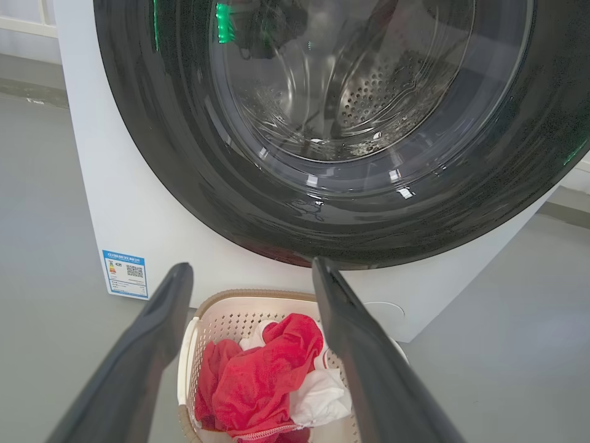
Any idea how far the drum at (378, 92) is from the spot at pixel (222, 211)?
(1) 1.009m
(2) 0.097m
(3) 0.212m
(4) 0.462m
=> (3)
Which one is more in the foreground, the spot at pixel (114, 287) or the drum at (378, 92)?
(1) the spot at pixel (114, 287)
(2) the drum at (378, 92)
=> (2)
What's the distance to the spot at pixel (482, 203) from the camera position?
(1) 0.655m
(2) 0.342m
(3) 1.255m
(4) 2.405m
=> (2)
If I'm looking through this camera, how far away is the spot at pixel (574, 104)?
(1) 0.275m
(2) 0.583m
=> (1)
